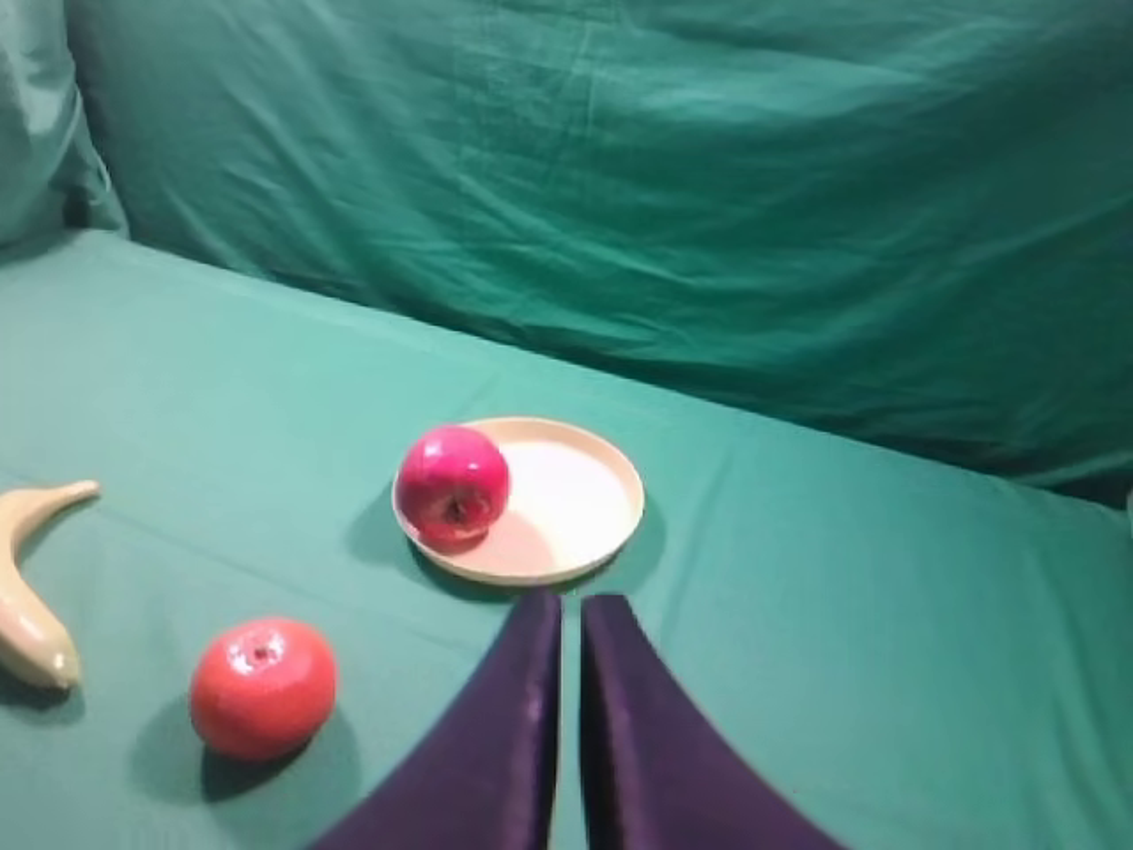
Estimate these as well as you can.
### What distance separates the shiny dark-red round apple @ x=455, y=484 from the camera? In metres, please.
0.569 metres.

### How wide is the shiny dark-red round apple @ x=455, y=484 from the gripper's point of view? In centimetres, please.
6.0 centimetres.

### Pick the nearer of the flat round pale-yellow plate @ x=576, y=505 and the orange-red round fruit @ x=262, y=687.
The orange-red round fruit.

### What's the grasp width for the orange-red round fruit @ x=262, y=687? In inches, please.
2.3 inches.

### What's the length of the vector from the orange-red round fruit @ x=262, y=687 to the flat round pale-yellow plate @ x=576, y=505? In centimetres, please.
24.7 centimetres.

